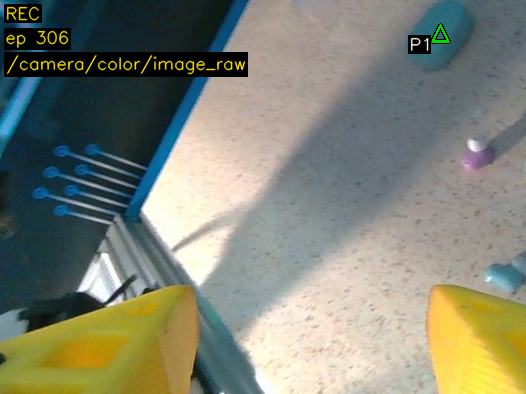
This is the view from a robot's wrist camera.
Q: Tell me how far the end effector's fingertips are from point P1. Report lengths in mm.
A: 312
